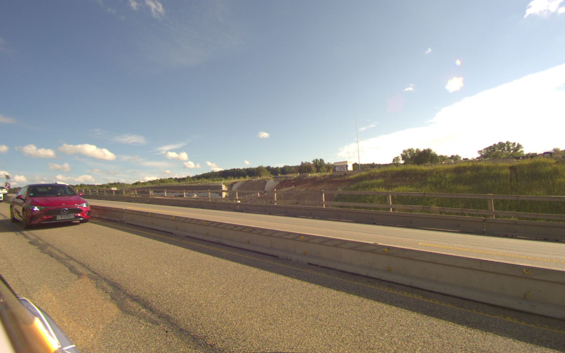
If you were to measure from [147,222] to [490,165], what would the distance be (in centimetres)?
4616

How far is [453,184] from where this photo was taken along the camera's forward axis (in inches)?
1609

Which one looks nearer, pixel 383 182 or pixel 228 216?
pixel 228 216

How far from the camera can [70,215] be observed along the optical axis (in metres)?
10.7

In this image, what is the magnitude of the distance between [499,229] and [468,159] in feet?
157

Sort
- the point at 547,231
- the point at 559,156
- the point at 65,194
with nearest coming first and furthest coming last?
1. the point at 547,231
2. the point at 65,194
3. the point at 559,156

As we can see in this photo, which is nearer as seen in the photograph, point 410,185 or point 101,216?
point 101,216

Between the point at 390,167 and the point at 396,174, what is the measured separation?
2685 mm

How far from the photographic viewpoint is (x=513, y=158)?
40952mm

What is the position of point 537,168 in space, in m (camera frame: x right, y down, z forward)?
(31.83, -0.85, 35.98)

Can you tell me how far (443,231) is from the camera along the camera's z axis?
9588 mm

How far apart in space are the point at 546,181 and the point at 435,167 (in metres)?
14.2

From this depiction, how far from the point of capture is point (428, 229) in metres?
10.1

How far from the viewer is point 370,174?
5481 cm

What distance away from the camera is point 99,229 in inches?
367

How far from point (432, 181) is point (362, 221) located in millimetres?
36771

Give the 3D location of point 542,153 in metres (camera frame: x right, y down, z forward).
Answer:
(36.93, -2.96, 40.98)

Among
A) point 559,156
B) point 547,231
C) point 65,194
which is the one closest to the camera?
point 547,231

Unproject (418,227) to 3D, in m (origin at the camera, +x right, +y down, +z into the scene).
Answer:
(5.06, 1.83, 10.61)

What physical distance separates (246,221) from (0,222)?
1004cm

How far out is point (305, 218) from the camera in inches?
543

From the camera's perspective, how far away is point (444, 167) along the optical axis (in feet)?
149
